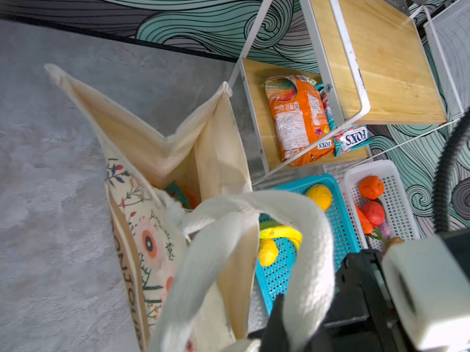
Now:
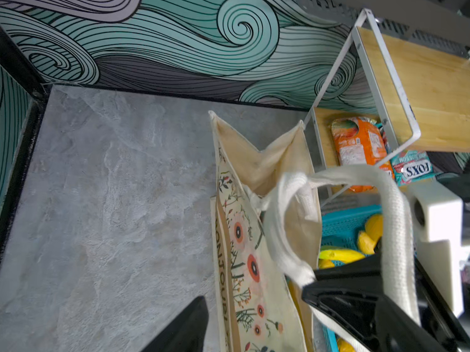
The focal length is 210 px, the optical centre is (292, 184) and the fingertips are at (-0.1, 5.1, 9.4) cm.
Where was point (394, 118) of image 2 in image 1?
[340, 83]
